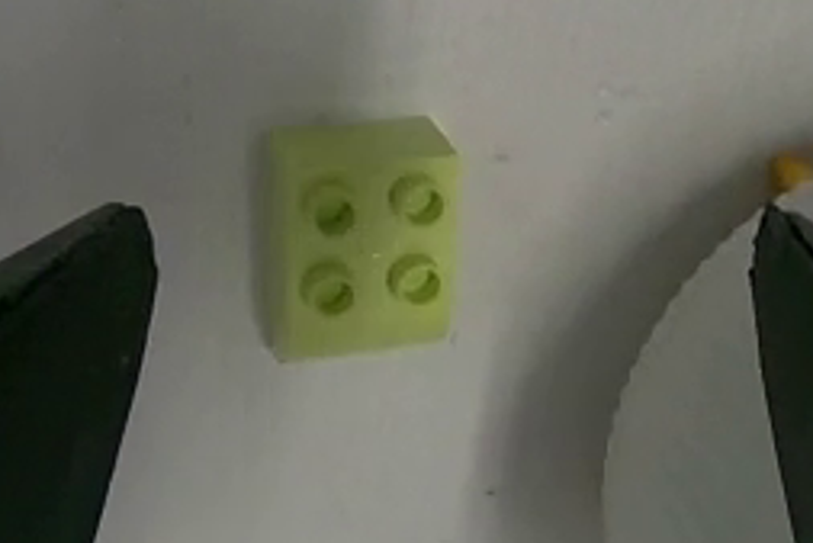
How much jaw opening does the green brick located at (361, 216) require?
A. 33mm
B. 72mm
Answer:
A
